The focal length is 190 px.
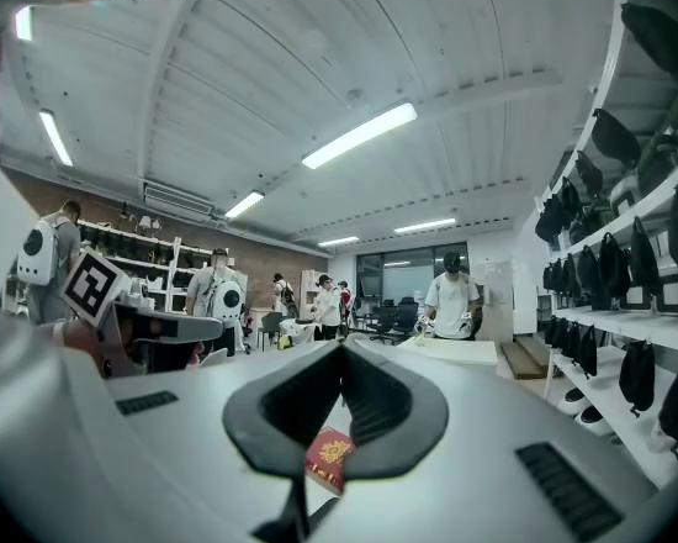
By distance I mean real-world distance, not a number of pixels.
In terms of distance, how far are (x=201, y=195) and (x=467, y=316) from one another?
4.558 meters

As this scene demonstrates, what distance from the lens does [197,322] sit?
17.2 cm

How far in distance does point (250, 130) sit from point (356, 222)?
277.7 cm

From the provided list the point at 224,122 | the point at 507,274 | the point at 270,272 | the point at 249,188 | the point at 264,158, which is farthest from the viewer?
the point at 270,272

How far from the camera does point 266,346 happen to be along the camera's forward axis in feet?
12.456

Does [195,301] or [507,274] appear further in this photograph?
[507,274]

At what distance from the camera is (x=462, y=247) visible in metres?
4.199

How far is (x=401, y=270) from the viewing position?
5004 mm

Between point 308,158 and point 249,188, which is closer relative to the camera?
point 308,158

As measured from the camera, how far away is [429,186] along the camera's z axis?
8.566 ft

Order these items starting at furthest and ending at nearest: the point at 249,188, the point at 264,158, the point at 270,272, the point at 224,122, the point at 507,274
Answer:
the point at 270,272
the point at 507,274
the point at 249,188
the point at 264,158
the point at 224,122

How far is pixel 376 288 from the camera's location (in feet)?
16.687

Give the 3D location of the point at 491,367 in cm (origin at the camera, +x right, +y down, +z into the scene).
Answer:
(99.2, 66.1, 96.2)

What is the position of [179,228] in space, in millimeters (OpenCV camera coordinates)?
(-3402, -816, 3184)

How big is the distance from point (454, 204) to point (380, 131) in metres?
2.224

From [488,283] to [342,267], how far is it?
371.3 cm

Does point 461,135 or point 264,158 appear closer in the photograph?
point 461,135

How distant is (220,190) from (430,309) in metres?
3.773

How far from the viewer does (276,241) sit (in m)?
4.669

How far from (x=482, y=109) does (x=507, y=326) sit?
4017 mm

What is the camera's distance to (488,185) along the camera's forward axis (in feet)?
7.601

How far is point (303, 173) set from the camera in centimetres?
226.5

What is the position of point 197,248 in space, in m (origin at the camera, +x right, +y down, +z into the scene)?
(-2.704, -0.378, 3.059)
